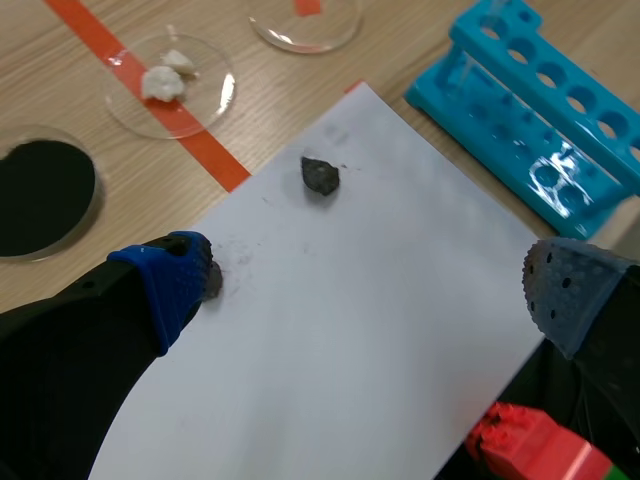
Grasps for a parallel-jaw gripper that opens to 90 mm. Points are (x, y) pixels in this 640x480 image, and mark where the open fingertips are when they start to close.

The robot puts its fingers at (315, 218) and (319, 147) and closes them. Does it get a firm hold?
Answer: Yes

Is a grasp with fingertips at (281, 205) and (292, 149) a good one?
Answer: No

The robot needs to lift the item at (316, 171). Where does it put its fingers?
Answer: [[313, 211], [323, 155]]

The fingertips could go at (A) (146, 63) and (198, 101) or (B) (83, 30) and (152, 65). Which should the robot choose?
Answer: A

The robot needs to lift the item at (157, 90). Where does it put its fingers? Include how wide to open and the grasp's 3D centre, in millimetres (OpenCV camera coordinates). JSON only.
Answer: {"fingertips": [[145, 67], [198, 99]], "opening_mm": 47, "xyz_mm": [-107, -116, 275]}

